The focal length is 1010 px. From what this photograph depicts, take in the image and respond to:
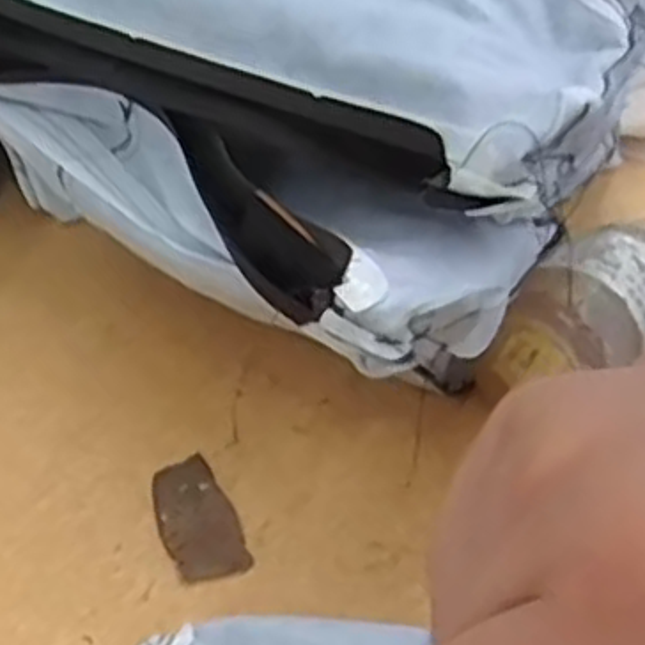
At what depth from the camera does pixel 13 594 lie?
0.377 m

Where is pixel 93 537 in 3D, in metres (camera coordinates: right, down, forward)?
(-0.090, 0.085, 0.396)

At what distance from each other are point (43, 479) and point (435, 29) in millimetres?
236

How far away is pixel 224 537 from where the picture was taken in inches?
15.47

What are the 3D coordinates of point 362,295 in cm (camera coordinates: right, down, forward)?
(1.1, -0.8, 29.3)

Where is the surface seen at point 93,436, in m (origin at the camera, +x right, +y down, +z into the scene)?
(-0.098, 0.049, 0.429)

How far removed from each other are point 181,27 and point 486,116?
0.391 feet

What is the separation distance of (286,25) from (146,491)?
193 mm

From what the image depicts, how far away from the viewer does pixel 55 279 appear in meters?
0.496

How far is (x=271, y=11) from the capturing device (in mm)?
342

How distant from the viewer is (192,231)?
14.30 inches

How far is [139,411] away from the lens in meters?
0.440

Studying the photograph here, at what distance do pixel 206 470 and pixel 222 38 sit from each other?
0.173 m

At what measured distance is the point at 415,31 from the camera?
325mm

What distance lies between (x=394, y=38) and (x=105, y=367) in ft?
0.693

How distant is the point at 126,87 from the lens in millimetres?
365

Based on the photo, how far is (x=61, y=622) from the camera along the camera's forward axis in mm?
372

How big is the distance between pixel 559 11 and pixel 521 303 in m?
0.118
